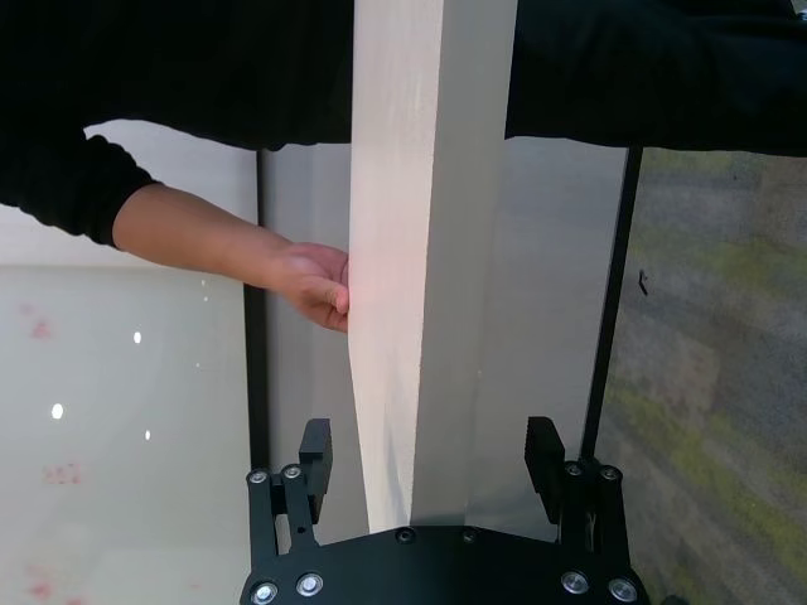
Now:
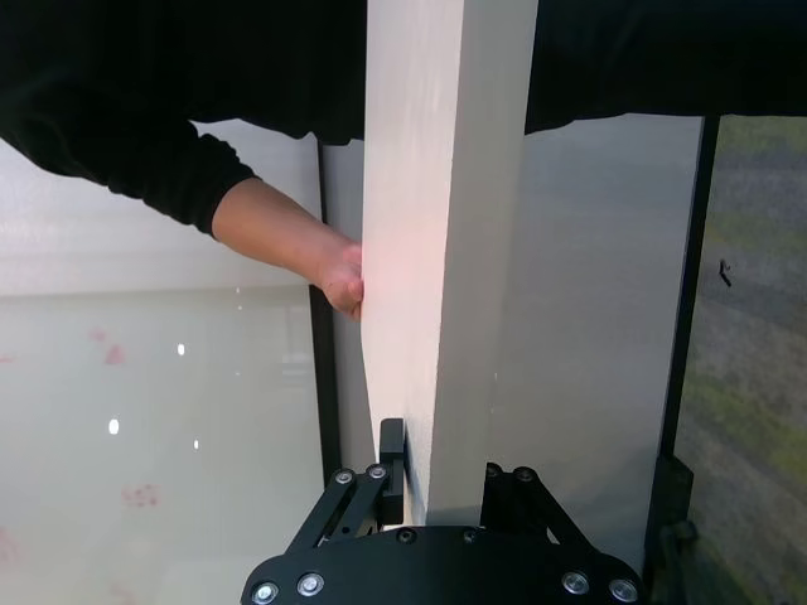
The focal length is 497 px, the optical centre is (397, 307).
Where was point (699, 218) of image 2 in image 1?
[624, 230]
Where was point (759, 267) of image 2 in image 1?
[670, 278]
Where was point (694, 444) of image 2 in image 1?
[611, 445]
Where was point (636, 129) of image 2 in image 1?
[567, 140]
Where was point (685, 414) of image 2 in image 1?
[605, 416]
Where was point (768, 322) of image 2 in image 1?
[675, 329]
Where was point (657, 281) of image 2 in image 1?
[583, 288]
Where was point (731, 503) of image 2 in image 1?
[638, 501]
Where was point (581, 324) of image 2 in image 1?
[510, 325]
